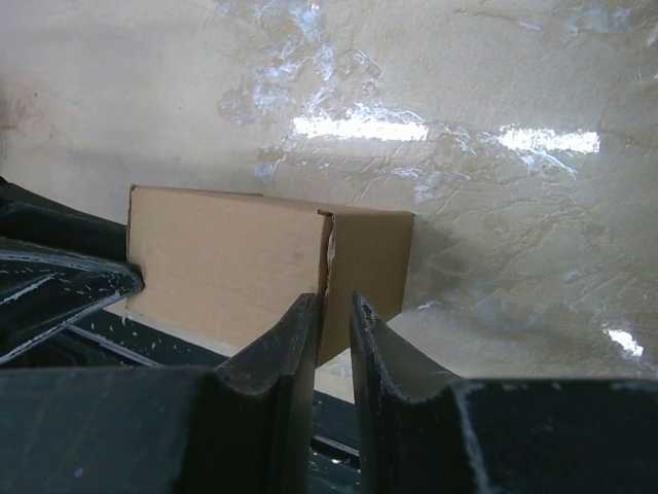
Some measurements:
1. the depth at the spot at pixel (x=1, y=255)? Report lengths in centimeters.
16.7 centimeters
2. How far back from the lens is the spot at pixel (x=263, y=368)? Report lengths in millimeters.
80 millimeters
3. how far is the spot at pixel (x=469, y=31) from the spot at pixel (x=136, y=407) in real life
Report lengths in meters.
0.235 meters
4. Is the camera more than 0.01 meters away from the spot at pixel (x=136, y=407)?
Yes
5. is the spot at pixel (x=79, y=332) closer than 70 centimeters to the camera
Yes
